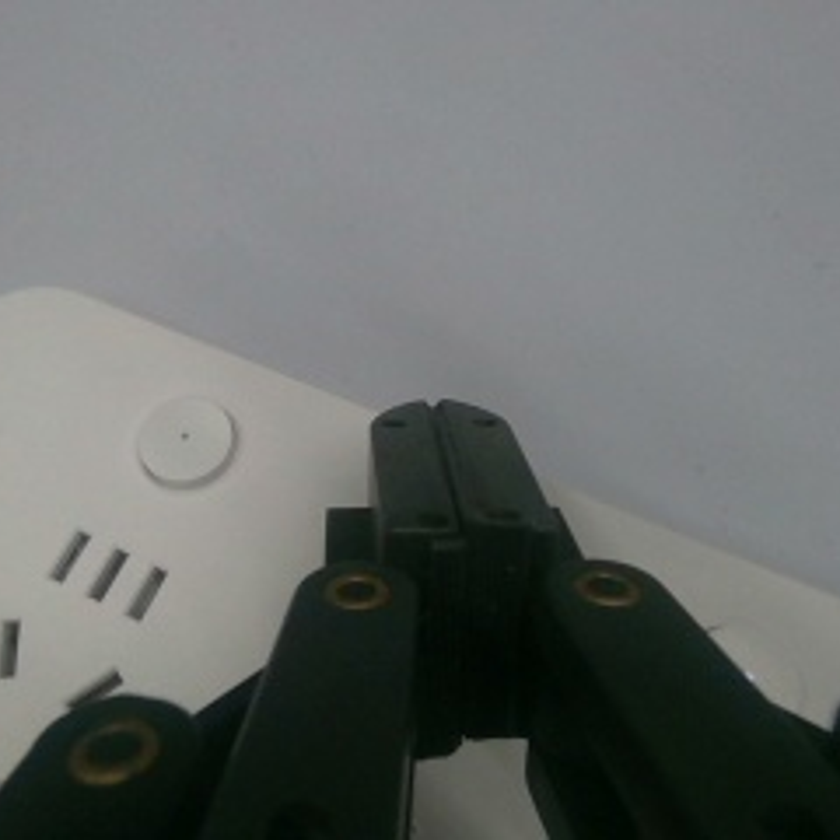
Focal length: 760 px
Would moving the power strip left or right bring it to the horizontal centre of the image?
Right
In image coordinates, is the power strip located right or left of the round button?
Left
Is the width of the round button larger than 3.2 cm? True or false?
False
